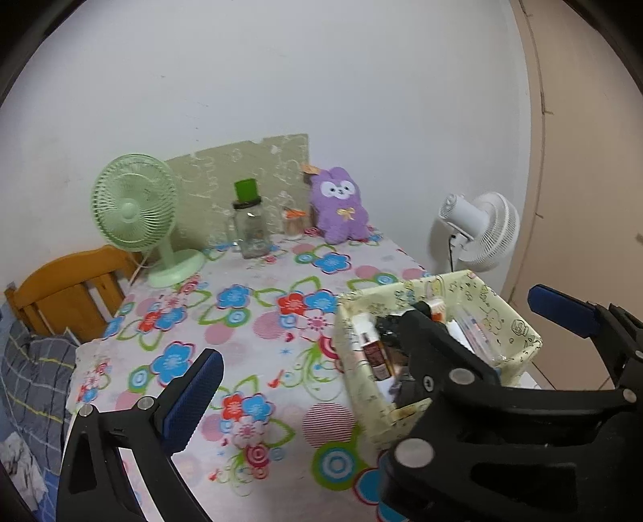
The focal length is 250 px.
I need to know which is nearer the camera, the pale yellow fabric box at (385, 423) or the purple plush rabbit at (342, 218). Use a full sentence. When the pale yellow fabric box at (385, 423) and the purple plush rabbit at (342, 218) are compared by distance to the camera, the closer is the pale yellow fabric box.
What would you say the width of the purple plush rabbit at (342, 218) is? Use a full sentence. The real-world width of the purple plush rabbit at (342, 218) is close to 12.1 cm.
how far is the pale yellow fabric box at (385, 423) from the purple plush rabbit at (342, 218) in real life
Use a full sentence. From the purple plush rabbit at (342, 218) to the pale yellow fabric box at (385, 423) it is 51.7 cm.
